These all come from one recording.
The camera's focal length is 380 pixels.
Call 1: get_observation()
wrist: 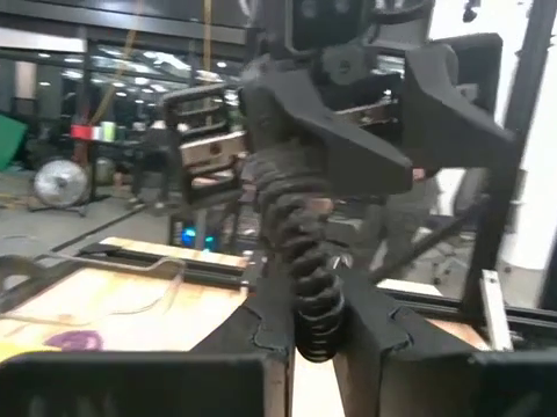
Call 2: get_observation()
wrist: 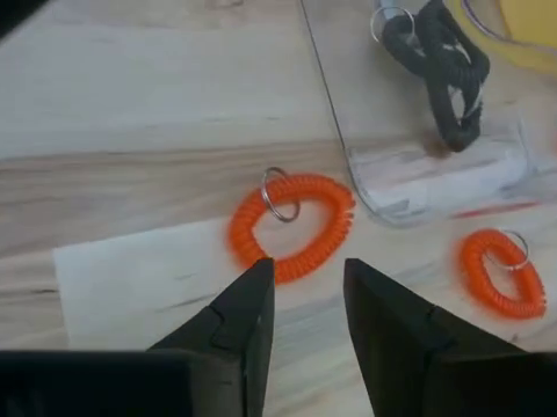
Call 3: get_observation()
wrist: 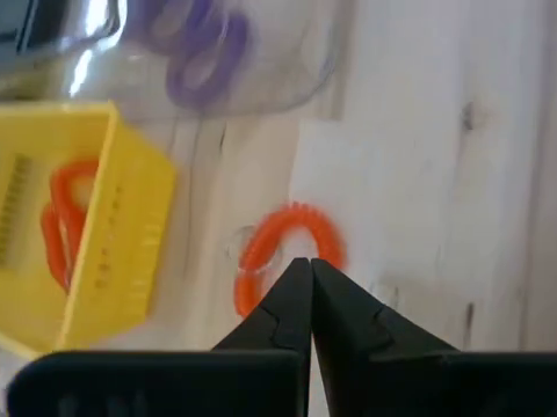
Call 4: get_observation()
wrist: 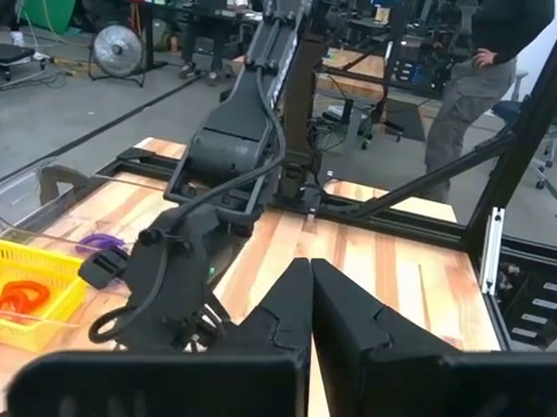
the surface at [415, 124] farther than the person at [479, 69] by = 7.4 ft
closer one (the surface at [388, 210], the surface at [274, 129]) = the surface at [274, 129]
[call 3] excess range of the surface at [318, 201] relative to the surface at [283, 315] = 0.3 ft
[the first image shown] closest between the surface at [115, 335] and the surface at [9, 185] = the surface at [115, 335]
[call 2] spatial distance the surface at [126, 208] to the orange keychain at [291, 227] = 0.2 ft
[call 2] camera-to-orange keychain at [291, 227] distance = 0.5 ft
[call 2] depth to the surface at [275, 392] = 0.5 ft
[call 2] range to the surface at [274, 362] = 0.5 ft
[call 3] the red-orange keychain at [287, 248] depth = 0.6 ft
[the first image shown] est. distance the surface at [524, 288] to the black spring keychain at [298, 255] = 13.9 ft
